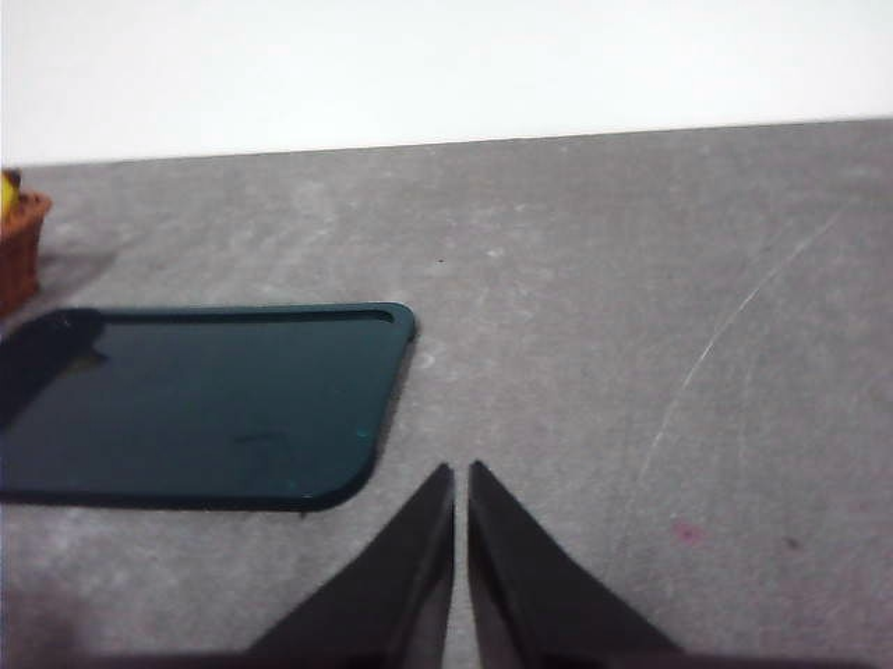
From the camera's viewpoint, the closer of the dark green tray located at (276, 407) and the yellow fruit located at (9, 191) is the dark green tray.
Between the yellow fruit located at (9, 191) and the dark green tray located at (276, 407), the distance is 10.9 inches.
